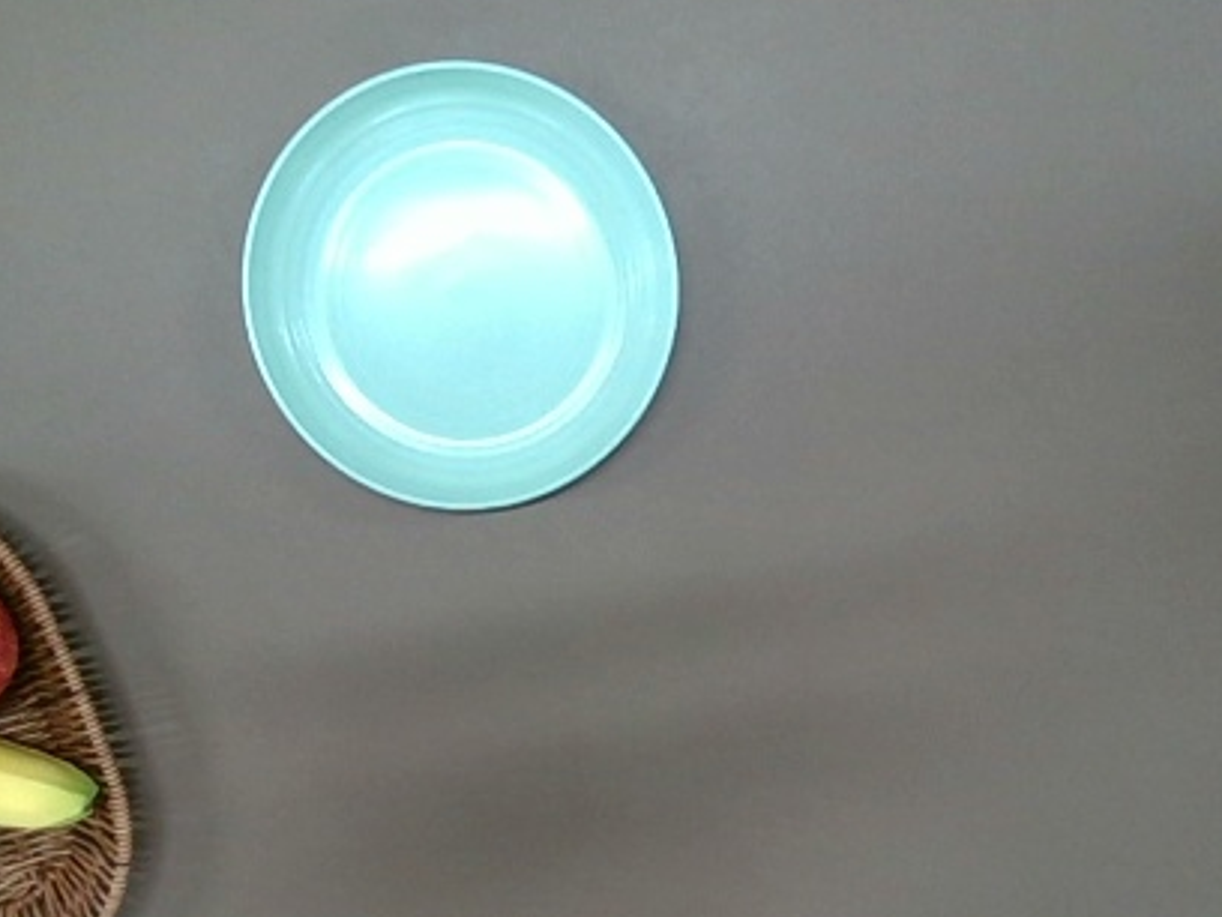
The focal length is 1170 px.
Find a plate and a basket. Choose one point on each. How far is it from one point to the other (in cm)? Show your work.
Plate: at (456, 256), depth: about 54.1 cm
Basket: at (37, 900), depth: about 59.8 cm
Gap in the image plane: about 38.7 cm
Depth gap = 59.8 - 54.1 = 5.7 cm
Total distance = sqrt(gap in the image plane^2 + depth gap^2) = sqrt(38.7^2 + 5.7^2) = 39.1 cm
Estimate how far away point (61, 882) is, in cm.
59.4
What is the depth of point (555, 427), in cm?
55.0
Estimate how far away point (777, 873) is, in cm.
60.4
